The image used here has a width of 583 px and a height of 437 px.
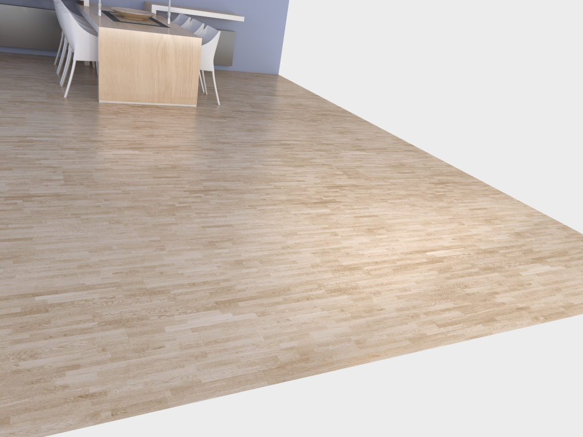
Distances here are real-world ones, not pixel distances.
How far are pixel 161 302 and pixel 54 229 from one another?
85 cm

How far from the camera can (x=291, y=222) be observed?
3.21 meters

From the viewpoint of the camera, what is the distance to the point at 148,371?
73.1 inches

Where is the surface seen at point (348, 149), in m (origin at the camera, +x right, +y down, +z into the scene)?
(0.56, -0.67, 4.92)

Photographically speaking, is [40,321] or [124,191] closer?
[40,321]

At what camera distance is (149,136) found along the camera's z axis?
170 inches

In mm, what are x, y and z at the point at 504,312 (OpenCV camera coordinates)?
(1112, 488, 2633)

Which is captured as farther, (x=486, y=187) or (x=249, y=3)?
(x=249, y=3)

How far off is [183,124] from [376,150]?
6.26ft

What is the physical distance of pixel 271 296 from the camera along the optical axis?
95.5 inches

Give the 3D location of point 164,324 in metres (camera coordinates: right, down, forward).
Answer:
(-0.53, 0.44, 2.11)

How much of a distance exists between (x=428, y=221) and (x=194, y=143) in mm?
2079

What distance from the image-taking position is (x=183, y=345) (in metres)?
2.01

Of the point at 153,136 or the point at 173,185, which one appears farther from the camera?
the point at 153,136

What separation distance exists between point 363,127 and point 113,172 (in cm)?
322

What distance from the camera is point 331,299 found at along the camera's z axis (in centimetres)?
249

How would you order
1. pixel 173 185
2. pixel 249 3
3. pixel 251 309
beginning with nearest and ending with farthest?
pixel 251 309
pixel 173 185
pixel 249 3

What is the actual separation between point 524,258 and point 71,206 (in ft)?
9.30

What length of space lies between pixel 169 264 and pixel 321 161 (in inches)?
87.4

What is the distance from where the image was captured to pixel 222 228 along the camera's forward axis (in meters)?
2.99

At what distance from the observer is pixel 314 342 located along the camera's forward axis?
216cm

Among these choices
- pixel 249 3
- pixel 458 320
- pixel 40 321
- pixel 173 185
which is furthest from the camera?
pixel 249 3

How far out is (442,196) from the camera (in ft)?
13.5
